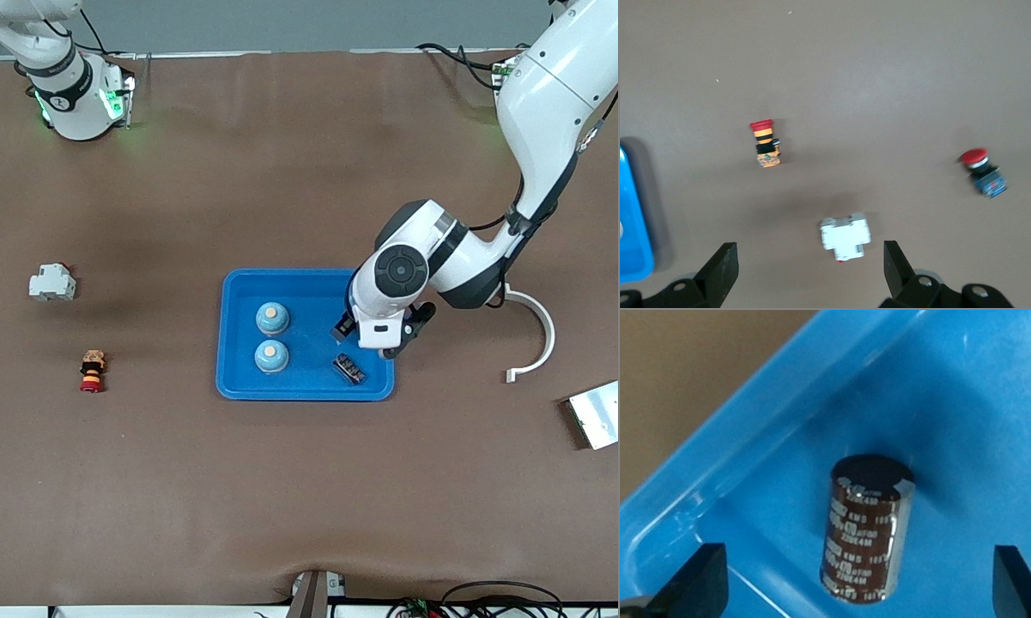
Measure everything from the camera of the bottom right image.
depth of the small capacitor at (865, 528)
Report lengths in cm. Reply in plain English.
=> Along the camera's viewing axis, the small capacitor at (865, 528) is 15.0 cm out.
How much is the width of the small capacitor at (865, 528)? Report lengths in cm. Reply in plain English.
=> The physical width of the small capacitor at (865, 528) comes out to 2.7 cm.
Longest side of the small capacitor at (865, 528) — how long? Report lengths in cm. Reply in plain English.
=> Lengthwise, the small capacitor at (865, 528) comes in at around 5.3 cm.
